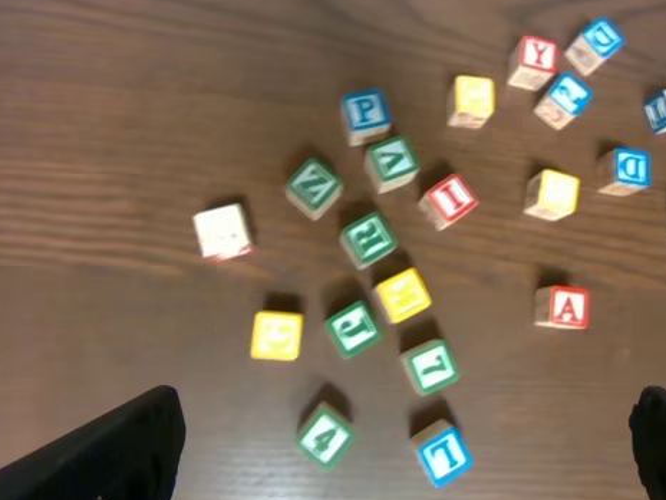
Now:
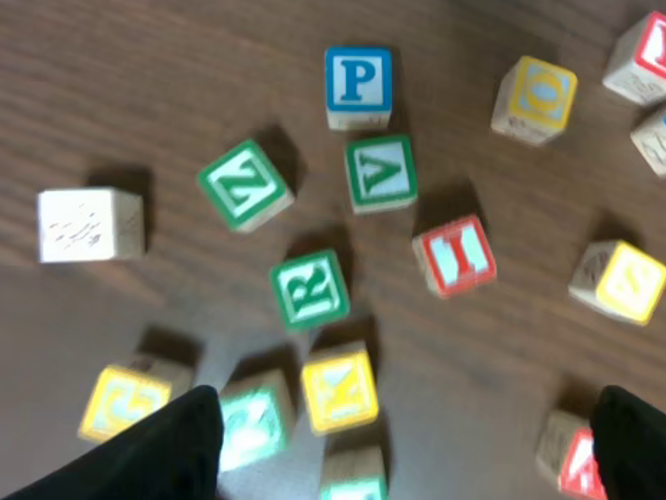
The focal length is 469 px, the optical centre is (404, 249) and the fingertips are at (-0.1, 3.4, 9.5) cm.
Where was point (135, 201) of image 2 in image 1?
[245, 214]
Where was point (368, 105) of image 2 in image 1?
[375, 123]
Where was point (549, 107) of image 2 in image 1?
[480, 102]
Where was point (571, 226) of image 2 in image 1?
[514, 172]
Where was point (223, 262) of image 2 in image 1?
[304, 243]
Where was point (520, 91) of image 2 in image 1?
[461, 96]
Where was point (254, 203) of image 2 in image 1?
[324, 193]
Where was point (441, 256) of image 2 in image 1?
[442, 200]
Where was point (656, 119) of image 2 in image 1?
[545, 96]
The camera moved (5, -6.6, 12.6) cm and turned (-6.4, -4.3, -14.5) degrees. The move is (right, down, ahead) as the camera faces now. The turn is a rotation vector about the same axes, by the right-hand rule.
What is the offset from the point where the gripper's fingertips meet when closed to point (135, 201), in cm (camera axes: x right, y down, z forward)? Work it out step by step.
Match in image 1: (245, 214)
Lens distortion: small
With the camera's turn undone = (245, 214) rotated by (6.4, 4.3, 14.5) degrees = (301, 128)
Shift in x = 301 - 135 = 166 px
Pixels from centre = 301 - 404 = -103 px
Depth = (focal length * move right - pixels from centre * move ahead) / shift = (469 * 5 - (-103) * 12.6) / 166 = (2345 - (-1297.8)) / 166 = 3642.8 / 166 = 21.9 cm
Right of the camera = (x - centre x) * depth / focal length = (135 - 404) * 21.9 / 469 = -12.6 cm
Down from the camera = (y - centre y) * depth / focal length = (201 - 249) * 21.9 / 469 = -2.2 cm
Offset = (right, down, depth) - fingertips = (-12.6, -2.2, 21.9) - (-0.1, 3.4, 9.5) = (-12.5, -5.6, 12.4) cm
Would closing now pinch that exact spot? no
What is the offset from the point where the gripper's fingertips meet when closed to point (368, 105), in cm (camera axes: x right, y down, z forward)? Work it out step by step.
Match in image 1: (375, 123)
Lens distortion: small
With the camera's turn undone = (375, 123) rotated by (6.4, 4.3, 14.5) degrees = (450, 66)
Shift in x = 450 - 368 = 82 px
Pixels from centre = 450 - 404 = 46 px
Depth = (focal length * move right - pixels from centre * move ahead) / shift = (469 * 5 - 46 * 12.6) / 82 = (2345 - 579.6) / 82 = 1765.4 / 82 = 21.5 cm
Right of the camera = (x - centre x) * depth / focal length = (368 - 404) * 21.5 / 469 = -1.7 cm
Down from the camera = (y - centre y) * depth / focal length = (105 - 249) * 21.5 / 469 = -6.6 cm
Offset = (right, down, depth) - fingertips = (-1.7, -6.6, 21.5) - (-0.1, 3.4, 9.5) = (-1.6, -10.0, 12.0) cm
Would closing now pinch that exact spot? no
